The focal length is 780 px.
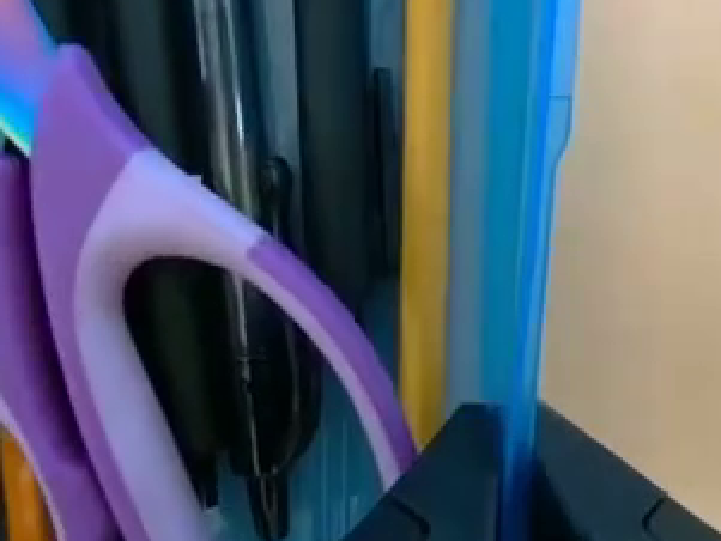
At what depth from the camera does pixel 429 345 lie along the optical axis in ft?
0.352

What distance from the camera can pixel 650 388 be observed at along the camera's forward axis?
0.115m

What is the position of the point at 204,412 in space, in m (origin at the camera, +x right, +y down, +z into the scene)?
(-0.021, 0.020, 0.108)

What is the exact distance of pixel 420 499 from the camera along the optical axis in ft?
0.238

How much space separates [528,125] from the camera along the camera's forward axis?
0.339 ft

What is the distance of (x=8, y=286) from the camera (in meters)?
0.100

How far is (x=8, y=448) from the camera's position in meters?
0.109

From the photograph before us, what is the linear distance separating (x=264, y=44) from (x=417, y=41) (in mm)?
22

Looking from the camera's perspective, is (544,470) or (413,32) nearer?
(544,470)

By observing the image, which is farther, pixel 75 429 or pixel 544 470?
pixel 75 429

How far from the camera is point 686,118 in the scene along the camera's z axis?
11.2cm

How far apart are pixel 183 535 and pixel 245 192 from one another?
0.045m

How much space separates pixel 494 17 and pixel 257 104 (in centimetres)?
3.4

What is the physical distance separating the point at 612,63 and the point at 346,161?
0.135 feet

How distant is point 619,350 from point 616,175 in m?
0.026

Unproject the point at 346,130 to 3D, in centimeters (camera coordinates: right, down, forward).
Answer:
(-0.2, -1.9, 10.9)

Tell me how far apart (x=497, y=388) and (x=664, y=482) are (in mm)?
36

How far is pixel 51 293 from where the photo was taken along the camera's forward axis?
0.322 feet

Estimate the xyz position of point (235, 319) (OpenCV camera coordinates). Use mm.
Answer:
(-17, 7, 108)

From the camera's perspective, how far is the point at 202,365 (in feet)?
0.353
